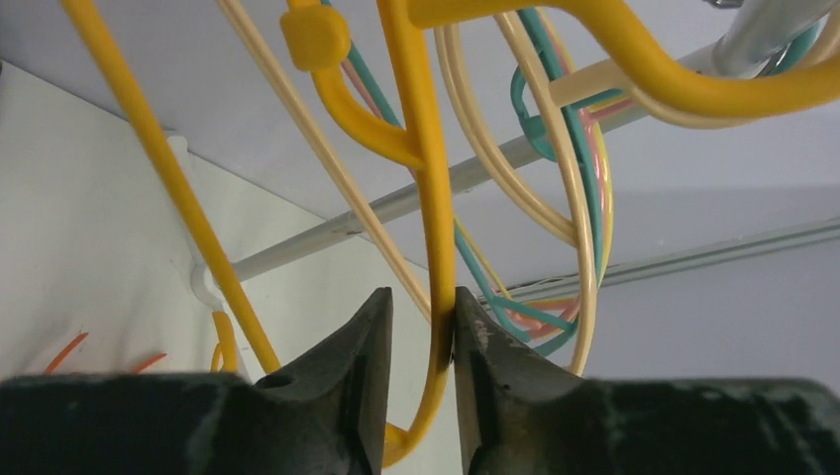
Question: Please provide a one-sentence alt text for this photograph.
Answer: A dark two-fingered gripper reaches toward colorful coated hangers suspended from a pale rod.

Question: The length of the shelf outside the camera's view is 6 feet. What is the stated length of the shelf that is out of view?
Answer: The stated length of the shelf is 6 feet.

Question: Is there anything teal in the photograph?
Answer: Yes, some of the slender hanging items are teal.

Question: Teleop check — nudging the hand 7 cm forward, would it still be short of the rail at pixel (328, 231)? Write 1 for yes and 0 for no.
Answer: 1

Question: How far do the fingertips need to slide left or right to match up with the rail at pixel (328, 231)? Give it in cm.
Answer: left: 8.8

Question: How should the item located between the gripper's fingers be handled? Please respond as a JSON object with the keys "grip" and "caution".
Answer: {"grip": "Close the fingers gently around the slender section.", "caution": "Move slowly to avoid snagging the neighboring items."}

